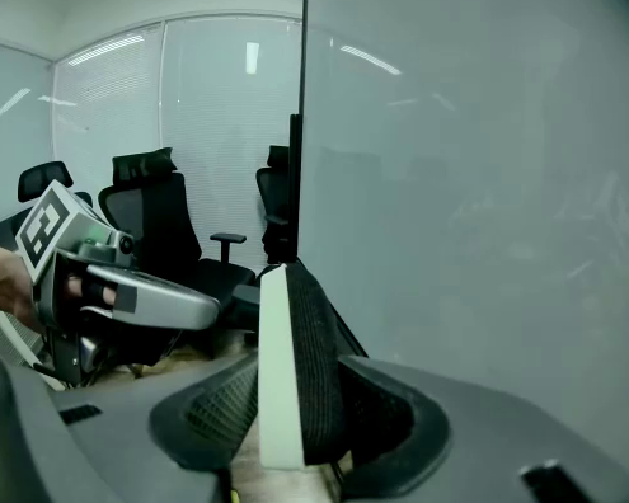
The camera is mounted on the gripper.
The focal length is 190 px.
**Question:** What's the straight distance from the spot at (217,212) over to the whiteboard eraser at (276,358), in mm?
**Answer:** Close to 1328 millimeters.

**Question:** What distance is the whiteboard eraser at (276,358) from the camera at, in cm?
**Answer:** Its depth is about 8.7 centimeters.

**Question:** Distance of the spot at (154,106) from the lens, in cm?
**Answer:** That's 79.7 centimeters.

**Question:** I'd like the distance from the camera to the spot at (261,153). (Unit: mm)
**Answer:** It's roughly 1147 millimeters from the lens.

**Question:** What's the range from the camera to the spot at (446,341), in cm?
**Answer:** Somewhere near 11.8 centimeters.

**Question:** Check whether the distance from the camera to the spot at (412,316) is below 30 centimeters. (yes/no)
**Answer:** yes

